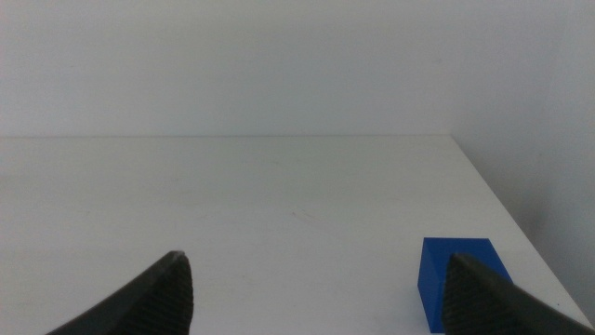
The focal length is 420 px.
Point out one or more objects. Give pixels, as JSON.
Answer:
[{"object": "blue cube", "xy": [441, 262]}]

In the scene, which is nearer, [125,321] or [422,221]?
[125,321]

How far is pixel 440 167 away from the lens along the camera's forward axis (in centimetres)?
55.4

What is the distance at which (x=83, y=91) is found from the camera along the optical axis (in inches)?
24.43

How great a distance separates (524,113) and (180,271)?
644 millimetres

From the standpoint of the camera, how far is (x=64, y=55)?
0.598 meters

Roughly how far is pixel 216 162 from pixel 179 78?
0.142 m

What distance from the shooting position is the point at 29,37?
588 mm

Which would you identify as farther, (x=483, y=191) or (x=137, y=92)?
(x=137, y=92)

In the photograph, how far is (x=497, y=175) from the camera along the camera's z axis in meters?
0.671

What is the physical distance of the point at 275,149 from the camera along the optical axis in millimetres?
605

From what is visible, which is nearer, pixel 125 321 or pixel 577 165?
pixel 125 321

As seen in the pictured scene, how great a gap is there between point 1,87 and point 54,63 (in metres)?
0.095

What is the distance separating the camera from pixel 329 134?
645 mm

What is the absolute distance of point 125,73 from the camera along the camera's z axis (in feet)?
1.997

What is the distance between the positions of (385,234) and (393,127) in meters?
0.256

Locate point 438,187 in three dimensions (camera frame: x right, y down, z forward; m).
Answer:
(0.169, 0.025, 0.507)

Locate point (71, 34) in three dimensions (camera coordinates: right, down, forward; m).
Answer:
(-0.314, -0.182, 0.586)
